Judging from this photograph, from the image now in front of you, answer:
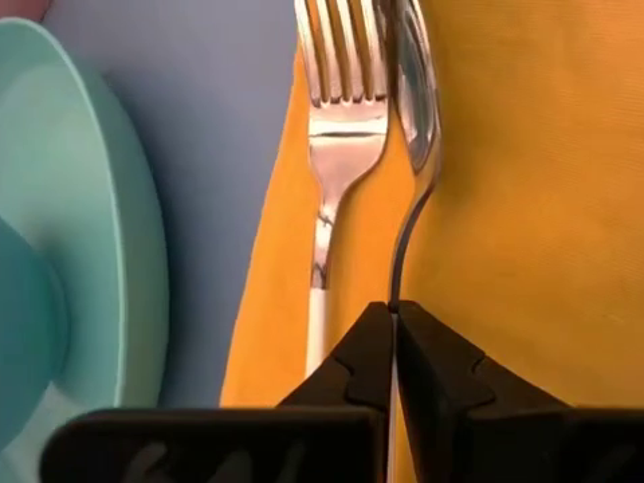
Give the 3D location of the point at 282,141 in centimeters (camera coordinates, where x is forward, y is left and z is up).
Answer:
(14.1, 1.3, 3.2)

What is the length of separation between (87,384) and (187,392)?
0.238 ft

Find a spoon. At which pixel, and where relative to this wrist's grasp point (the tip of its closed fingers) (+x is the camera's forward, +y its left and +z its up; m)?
[412,94], offset (0.006, -0.007, 0.058)

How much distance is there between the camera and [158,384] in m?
0.170

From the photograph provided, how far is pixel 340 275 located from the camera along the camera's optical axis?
0.420ft

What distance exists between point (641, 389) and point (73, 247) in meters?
0.241

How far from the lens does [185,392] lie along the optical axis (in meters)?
0.180

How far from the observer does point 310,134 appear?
0.422 ft

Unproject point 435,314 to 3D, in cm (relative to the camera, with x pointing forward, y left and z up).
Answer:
(11.0, -2.9, -1.9)

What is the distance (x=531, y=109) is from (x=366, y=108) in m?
0.044

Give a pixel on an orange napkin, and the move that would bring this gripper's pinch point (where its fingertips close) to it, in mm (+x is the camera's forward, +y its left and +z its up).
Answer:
(586,201), offset (-22, -38, 27)

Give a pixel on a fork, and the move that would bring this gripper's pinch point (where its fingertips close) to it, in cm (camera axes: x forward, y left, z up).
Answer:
(338, 108), offset (1.7, 1.2, 5.7)

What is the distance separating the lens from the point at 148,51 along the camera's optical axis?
19.5 cm

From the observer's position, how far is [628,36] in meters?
0.081

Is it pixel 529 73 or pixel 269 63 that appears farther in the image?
pixel 269 63

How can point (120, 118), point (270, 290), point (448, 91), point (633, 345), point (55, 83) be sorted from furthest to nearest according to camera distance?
1. point (55, 83)
2. point (120, 118)
3. point (270, 290)
4. point (448, 91)
5. point (633, 345)

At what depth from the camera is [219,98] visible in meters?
0.166

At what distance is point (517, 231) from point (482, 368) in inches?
1.65

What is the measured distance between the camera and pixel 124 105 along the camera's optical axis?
20.8 centimetres

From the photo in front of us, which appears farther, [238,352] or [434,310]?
[238,352]
